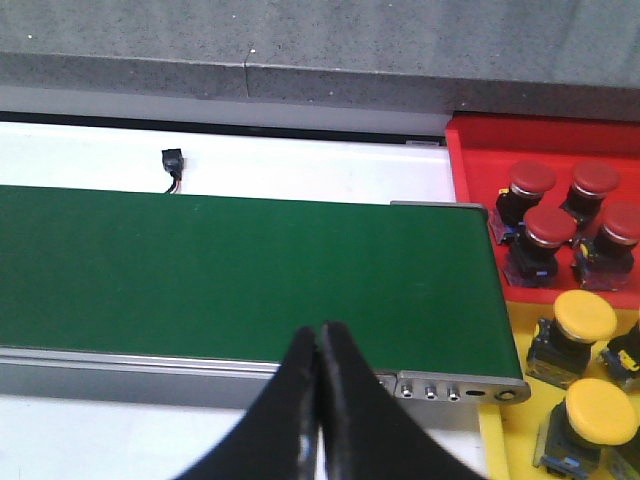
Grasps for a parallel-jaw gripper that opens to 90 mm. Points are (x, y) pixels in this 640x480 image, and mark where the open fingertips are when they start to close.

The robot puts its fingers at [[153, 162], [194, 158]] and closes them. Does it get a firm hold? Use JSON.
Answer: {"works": true}

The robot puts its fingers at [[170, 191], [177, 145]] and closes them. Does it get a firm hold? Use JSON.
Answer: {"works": false, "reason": "blocked"}

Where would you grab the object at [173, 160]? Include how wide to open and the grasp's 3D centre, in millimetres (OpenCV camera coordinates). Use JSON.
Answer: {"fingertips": [[155, 161], [193, 159]], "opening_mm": 41, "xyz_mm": [-157, -74, 545]}

